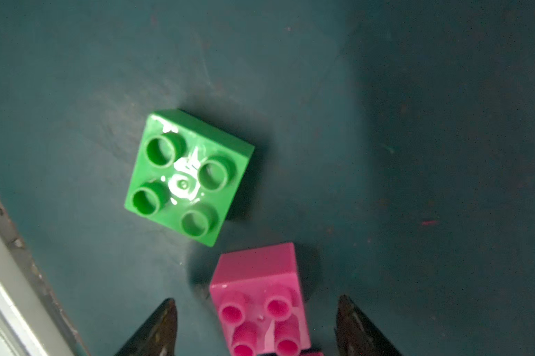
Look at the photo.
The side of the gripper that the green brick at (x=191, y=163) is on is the left.
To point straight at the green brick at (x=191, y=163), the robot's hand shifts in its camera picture up.
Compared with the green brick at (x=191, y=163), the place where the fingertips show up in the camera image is lower.
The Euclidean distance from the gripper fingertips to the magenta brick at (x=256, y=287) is 23 millimetres.
